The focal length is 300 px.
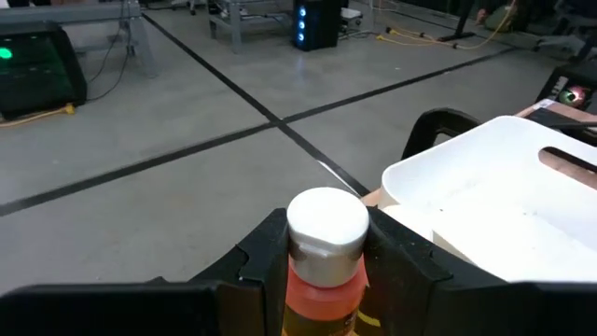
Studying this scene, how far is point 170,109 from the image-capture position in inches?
84.57

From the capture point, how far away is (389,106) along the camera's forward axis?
2.36 meters

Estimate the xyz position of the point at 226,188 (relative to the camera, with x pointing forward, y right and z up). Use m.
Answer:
(1.551, -0.381, -0.088)

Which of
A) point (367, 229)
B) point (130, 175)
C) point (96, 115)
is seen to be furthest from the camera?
point (96, 115)

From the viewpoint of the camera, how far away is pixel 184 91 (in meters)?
2.38

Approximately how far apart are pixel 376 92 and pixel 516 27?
109.21 inches

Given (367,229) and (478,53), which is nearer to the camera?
(367,229)

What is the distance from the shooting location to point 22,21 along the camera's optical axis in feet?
6.25

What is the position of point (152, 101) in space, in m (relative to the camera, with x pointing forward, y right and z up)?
(2.234, -1.100, 0.517)

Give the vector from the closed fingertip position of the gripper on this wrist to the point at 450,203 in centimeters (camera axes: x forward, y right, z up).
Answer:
(18.8, 13.8, -1.3)

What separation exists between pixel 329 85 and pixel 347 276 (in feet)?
8.64

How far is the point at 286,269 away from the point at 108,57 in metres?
3.41

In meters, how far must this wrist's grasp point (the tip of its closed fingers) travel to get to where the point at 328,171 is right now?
1.59

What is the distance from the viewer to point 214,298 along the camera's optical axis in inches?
1.36

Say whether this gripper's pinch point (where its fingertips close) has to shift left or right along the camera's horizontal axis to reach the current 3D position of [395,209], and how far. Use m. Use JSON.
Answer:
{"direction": "right", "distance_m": 0.036}

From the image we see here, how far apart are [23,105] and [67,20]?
2.148ft

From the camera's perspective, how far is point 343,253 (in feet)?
0.29

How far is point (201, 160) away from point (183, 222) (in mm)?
460

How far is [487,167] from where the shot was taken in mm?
309

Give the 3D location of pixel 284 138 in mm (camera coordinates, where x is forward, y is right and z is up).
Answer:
(1931, -98, 205)

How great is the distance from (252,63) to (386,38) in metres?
1.92

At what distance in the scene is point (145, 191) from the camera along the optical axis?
1.50 m

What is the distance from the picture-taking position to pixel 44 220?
4.360 feet

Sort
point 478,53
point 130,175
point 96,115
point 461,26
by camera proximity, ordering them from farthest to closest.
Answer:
point 461,26, point 478,53, point 96,115, point 130,175

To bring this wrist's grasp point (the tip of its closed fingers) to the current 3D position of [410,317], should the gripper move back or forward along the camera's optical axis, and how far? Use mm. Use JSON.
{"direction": "back", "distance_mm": 42}

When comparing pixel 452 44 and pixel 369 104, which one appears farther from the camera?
pixel 452 44

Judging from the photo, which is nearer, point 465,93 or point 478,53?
point 465,93
